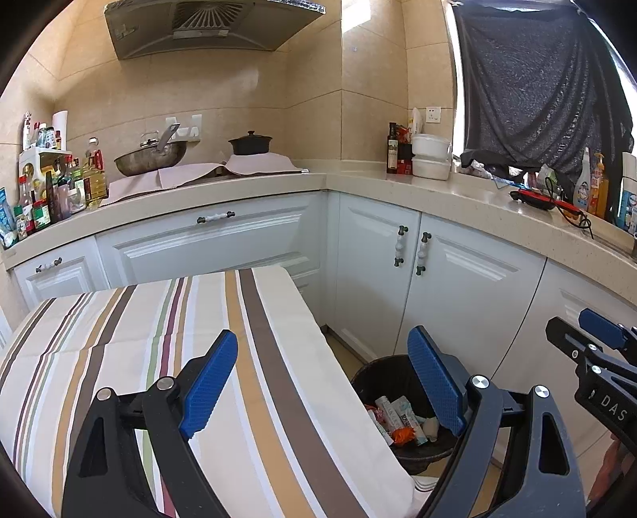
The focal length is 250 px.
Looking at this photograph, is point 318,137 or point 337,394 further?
point 318,137

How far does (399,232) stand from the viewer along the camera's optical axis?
2.025 ft

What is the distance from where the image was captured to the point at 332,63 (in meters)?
0.781

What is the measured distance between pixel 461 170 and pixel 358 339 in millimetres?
873

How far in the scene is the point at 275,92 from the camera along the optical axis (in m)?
1.083

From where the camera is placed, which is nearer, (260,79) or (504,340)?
(504,340)

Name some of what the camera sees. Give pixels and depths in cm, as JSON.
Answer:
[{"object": "wok", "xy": [151, 157], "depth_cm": 61.7}]

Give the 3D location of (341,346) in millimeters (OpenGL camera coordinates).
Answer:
(93, -375, -1128)

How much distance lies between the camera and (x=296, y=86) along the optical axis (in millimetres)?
1026

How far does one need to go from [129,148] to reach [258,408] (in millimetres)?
1239

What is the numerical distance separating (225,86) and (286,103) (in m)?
0.363

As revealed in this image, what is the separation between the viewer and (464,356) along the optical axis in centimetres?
55.1

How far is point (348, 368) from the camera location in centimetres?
100.3

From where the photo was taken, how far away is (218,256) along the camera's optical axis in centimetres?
72.6

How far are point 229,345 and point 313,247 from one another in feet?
2.753

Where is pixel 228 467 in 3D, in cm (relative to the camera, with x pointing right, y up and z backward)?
(-8.5, -18.2, -15.5)

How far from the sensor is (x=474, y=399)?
0.208ft

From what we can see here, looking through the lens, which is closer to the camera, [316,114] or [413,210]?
[413,210]
